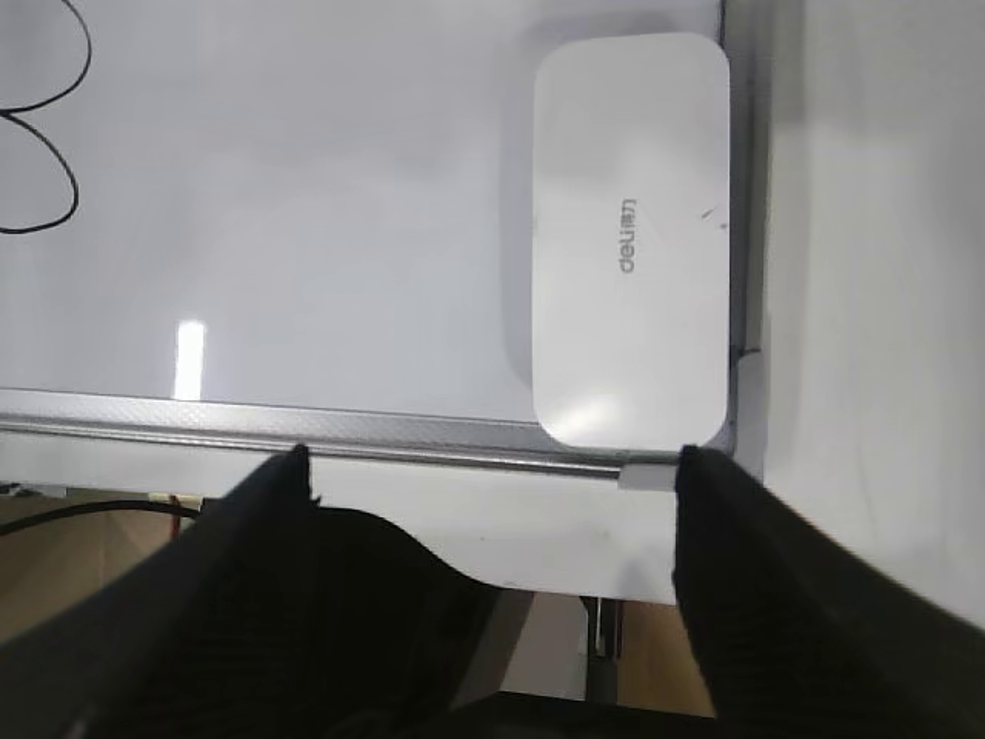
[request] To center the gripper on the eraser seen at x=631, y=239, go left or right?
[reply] Hmm, right.
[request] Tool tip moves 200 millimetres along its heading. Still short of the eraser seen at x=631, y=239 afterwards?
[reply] No.
